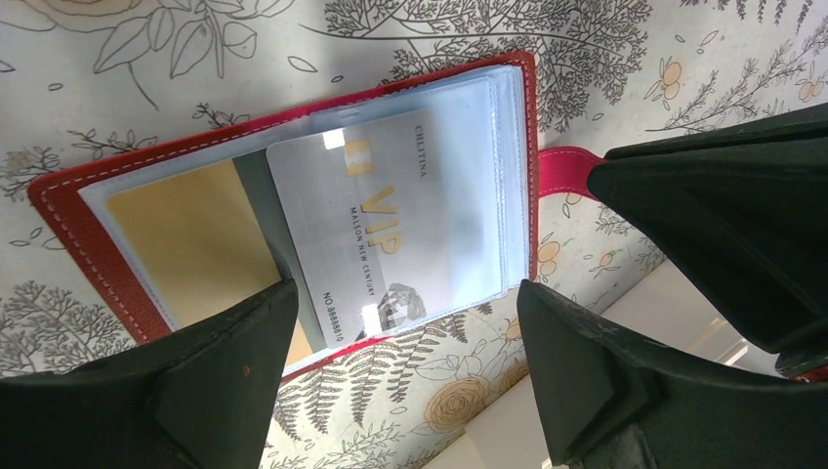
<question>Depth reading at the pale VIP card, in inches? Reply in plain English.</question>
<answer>Judging by eye, the pale VIP card is 5.5 inches from the camera.</answer>
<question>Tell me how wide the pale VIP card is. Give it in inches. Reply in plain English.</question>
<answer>The span of the pale VIP card from edge to edge is 2.2 inches.</answer>
